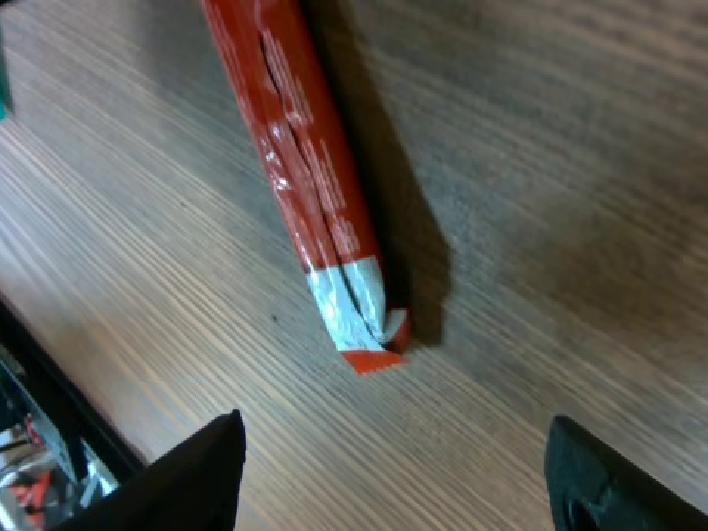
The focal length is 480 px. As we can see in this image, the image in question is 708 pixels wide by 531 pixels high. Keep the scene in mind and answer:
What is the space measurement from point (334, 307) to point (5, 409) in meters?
0.398

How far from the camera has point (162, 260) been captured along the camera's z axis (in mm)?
212

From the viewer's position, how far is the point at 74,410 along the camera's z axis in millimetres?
386

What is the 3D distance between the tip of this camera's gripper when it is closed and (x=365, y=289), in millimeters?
37

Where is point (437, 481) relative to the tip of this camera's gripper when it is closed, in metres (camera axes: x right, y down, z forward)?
(0.018, 0.032, 0.052)

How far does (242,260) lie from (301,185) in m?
0.064

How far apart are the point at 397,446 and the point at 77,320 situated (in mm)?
260

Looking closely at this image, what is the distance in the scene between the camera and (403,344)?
0.406 ft

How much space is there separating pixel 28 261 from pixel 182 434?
174 millimetres

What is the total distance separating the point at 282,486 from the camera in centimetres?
21.9

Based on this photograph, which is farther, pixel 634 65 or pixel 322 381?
pixel 322 381

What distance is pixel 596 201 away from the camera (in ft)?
0.281

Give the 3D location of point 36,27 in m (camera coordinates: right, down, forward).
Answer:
(-0.131, -0.099, 0.208)

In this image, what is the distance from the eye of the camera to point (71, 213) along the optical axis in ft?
0.853

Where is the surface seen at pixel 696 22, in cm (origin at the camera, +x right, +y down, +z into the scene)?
(5.2, -3.7, 6.7)

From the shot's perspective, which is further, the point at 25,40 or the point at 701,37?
the point at 25,40

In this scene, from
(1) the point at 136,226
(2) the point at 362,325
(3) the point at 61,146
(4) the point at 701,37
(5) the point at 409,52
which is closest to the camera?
(4) the point at 701,37

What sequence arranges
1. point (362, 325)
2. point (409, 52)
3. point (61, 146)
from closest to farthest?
point (409, 52)
point (362, 325)
point (61, 146)

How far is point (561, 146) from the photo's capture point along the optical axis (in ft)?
0.284

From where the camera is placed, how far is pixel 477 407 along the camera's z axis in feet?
0.407

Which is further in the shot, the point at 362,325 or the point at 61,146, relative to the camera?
the point at 61,146

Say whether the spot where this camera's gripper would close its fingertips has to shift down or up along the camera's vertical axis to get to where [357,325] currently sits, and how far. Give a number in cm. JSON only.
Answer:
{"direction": "up", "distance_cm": 2.0}

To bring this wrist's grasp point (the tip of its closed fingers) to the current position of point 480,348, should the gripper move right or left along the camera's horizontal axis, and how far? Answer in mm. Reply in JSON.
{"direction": "right", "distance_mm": 23}

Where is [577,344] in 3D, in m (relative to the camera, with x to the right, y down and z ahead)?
(0.048, 0.017, 0.099)

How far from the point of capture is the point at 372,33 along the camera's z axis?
0.344 feet

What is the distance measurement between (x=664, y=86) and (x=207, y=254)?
156mm
